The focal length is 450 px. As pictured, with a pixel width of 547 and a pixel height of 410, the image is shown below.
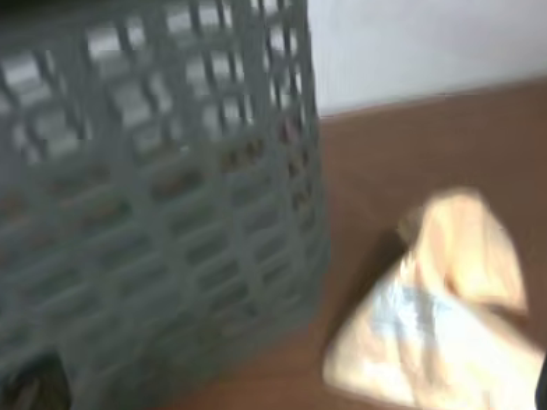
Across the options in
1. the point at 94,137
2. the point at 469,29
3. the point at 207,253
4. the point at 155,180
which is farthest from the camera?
the point at 469,29

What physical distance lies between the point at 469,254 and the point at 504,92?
377 millimetres

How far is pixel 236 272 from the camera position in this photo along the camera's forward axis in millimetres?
283

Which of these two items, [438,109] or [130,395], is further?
[438,109]

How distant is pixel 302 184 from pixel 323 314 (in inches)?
5.23

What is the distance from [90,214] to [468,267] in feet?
0.738

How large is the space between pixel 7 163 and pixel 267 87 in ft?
0.387

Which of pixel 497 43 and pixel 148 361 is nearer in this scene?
pixel 148 361

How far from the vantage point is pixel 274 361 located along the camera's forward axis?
0.334 m

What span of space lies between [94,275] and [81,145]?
74 mm

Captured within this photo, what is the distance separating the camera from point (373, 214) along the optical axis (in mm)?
441

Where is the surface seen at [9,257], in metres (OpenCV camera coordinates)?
(-0.119, 0.024, 0.212)

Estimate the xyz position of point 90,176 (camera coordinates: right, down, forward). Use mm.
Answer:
(-79, -12, 203)

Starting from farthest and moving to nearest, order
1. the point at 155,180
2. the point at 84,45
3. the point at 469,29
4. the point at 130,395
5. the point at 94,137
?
the point at 469,29 > the point at 130,395 > the point at 155,180 > the point at 94,137 > the point at 84,45

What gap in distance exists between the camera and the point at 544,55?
56.7 centimetres

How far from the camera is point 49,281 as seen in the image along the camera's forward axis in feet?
0.744

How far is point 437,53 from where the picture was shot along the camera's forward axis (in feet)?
1.892

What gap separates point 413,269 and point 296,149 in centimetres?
10.7

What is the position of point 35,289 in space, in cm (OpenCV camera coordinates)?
(-11.5, 4.1, 22.7)

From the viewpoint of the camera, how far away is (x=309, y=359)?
0.327 meters

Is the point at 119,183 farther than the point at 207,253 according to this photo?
No

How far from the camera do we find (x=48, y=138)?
186mm

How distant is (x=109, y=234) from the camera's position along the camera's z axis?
225 millimetres
